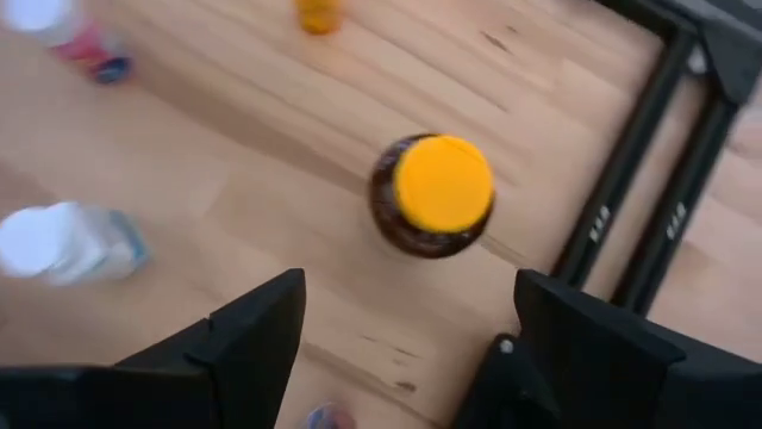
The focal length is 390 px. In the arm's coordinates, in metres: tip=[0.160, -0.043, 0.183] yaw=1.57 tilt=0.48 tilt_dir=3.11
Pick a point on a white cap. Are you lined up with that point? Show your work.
White cap: at (32, 230)
Where the gripper would land: (387, 270)
Offset right in the image: about -0.208 m
Offset up in the image: about 0.023 m
Image right, in the arm's axes = (cos(yaw), sin(yaw)) = (cos(1.57), sin(1.57)) = (0.001, 1.000)
Image up, in the arm's axes = (-sin(yaw), cos(yaw)) = (-1.000, 0.001)
Move = offset right * image right + offset up * image up = -0.208 * (0.001, 1.000) + 0.023 * (-1.000, 0.001) = (-0.023, -0.208) m
Goal = tip + move = (0.160, -0.043) + (-0.023, -0.208) = (0.137, -0.251) m
Distance to move = sqrt((-0.023)^2 + (-0.208)^2) = 0.209 m
Lined up (within 0.02 m)? 0.209 >= 0.02, so no
